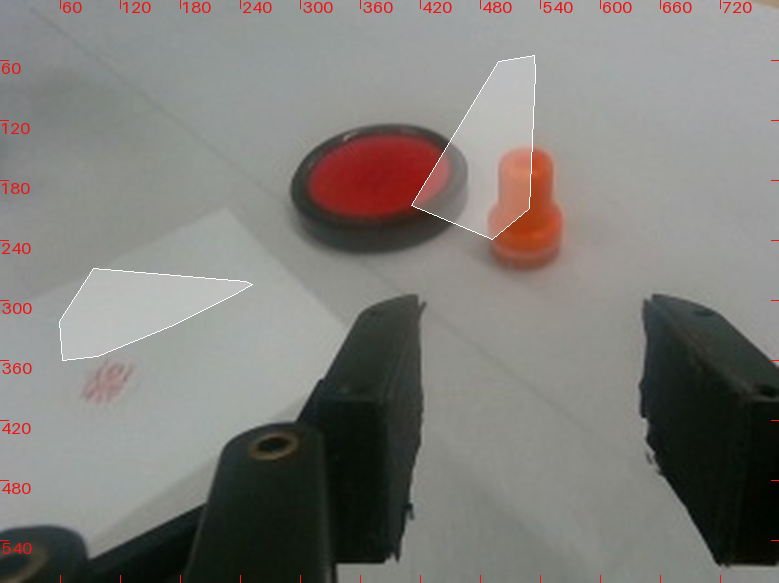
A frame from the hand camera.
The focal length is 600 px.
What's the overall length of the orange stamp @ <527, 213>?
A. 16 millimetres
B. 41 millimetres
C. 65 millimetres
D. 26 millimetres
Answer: B. 41 millimetres
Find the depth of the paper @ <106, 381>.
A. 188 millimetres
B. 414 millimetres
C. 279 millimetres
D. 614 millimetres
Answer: A. 188 millimetres
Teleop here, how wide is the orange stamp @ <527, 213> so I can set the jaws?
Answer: 22 millimetres
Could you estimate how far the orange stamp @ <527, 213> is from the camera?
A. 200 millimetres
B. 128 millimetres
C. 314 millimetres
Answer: A. 200 millimetres
